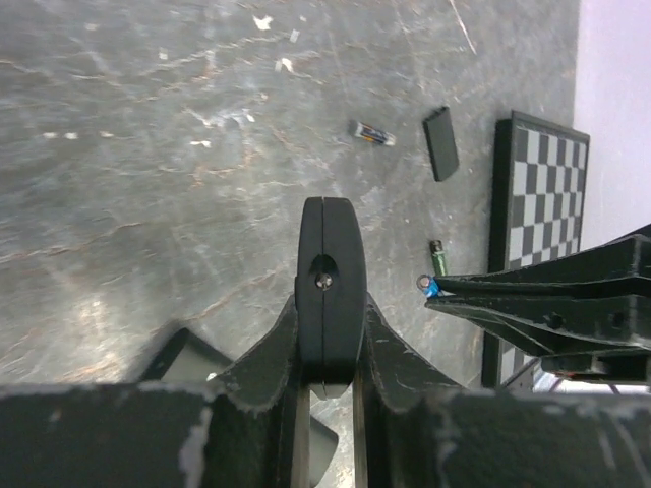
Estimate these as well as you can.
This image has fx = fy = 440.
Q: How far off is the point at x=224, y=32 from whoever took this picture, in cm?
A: 22.1 centimetres
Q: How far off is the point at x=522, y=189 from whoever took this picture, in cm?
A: 47.5 centimetres
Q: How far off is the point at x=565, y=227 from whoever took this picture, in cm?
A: 61.0 centimetres
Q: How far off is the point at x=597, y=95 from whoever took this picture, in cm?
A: 65.7 centimetres
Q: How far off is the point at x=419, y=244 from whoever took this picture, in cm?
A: 37.4 centimetres
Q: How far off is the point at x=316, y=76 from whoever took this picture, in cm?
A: 27.0 centimetres
